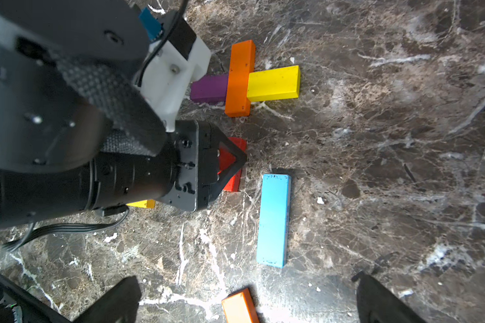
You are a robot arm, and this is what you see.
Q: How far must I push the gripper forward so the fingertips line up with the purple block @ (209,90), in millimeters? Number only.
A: 235
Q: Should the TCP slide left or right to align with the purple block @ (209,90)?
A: left
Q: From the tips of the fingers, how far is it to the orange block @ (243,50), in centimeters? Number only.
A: 25.7
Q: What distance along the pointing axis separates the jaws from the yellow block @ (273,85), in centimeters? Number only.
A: 19.5
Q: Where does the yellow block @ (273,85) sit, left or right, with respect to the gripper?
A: right
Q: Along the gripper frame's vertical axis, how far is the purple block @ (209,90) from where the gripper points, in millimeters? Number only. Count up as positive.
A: 43
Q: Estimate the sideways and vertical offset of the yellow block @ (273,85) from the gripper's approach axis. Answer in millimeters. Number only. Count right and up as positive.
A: (32, 55)
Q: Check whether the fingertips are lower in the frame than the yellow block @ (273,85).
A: yes
